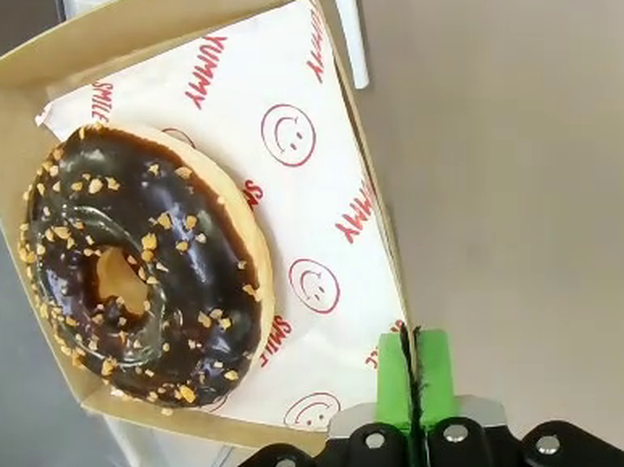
Is the surface at (358, 293) located more distant from the camera compared to the surface at (400, 198)? (Y/N)
N
Is the surface at (613, 442) located more distant from the camera compared to the surface at (150, 205)? (Y/N)
Y
Is the surface at (557, 456) located more distant from the camera compared to the surface at (357, 153)? (Y/N)
N
Is the surface at (374, 466) less than 16 cm away from where the picture was taken? (Y/N)
Y
If you stretched a string from the surface at (613, 442) straight to the surface at (357, 153), how long would it be? Reply in plain English.
50.6 cm or so.
What is the direct line distance between the surface at (557, 456) and the surface at (400, 198)? Reply in plain English.
I get 37.4 cm.
